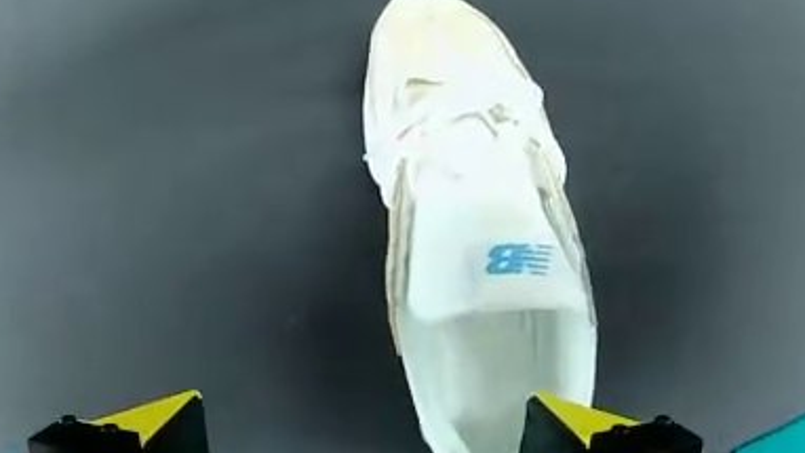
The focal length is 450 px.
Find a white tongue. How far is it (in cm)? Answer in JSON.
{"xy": [485, 253], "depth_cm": 14.4}
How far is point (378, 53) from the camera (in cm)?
22.8
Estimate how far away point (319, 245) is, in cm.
28.6
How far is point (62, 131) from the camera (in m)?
0.335
